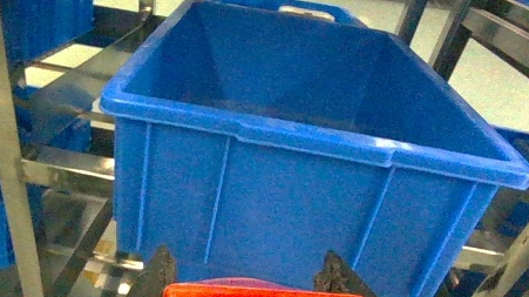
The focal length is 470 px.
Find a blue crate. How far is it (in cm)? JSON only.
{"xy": [277, 146], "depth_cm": 37.2}
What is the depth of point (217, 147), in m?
0.391
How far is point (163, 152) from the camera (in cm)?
40.0
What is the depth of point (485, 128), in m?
0.441
